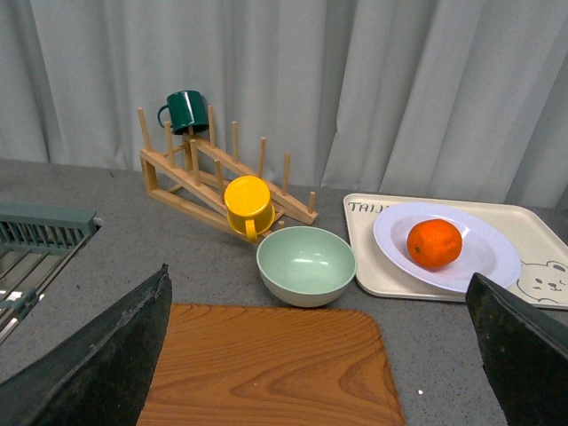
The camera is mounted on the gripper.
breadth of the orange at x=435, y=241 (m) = 0.078
